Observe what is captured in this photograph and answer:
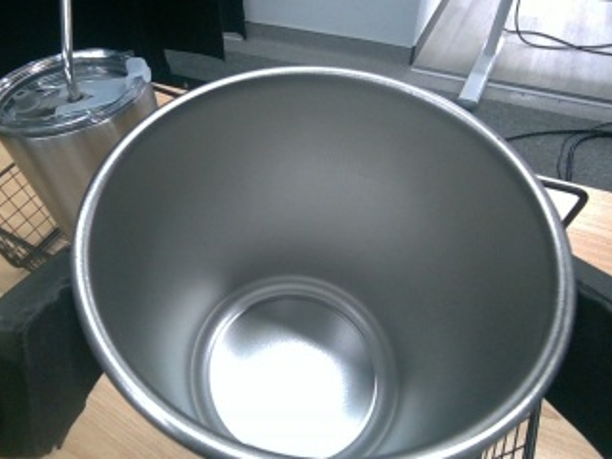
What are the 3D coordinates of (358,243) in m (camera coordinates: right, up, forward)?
(0.013, -0.004, 0.108)

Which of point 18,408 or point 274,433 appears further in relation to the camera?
point 274,433

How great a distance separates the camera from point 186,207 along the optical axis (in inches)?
3.62

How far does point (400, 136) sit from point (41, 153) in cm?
18.8

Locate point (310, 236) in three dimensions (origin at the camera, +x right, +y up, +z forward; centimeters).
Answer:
(0.1, -0.2, 11.1)

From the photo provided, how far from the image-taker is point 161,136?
81mm

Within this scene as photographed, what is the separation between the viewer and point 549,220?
0.075 meters

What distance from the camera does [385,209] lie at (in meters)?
0.101

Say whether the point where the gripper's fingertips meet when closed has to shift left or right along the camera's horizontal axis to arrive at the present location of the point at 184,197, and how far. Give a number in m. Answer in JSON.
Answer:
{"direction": "left", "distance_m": 0.026}

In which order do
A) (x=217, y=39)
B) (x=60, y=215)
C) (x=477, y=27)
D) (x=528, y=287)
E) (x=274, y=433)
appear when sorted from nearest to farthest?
1. (x=528, y=287)
2. (x=274, y=433)
3. (x=60, y=215)
4. (x=217, y=39)
5. (x=477, y=27)

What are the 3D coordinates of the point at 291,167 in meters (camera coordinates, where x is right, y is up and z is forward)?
(-0.004, 0.015, 0.100)

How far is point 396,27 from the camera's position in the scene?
1.641 meters

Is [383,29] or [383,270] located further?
[383,29]

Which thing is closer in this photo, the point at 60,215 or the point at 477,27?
the point at 60,215

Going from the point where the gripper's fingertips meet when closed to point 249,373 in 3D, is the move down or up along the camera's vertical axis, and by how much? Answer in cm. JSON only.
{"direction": "down", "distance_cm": 3.0}

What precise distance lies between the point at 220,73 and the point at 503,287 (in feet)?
5.837

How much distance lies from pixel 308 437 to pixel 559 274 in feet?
0.208

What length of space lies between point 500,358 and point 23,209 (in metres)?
0.437

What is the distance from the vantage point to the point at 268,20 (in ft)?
5.943

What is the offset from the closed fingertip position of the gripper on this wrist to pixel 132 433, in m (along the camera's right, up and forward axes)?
(-0.109, -0.124, 0.142)

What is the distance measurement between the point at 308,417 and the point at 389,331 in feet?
0.095

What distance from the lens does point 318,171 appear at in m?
0.101

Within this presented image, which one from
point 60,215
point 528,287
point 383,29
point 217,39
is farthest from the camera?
point 383,29

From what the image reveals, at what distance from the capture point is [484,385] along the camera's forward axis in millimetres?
75

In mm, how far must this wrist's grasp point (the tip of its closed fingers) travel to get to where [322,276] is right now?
10

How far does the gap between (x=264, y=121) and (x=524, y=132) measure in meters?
1.583

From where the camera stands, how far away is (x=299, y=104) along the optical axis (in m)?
0.093
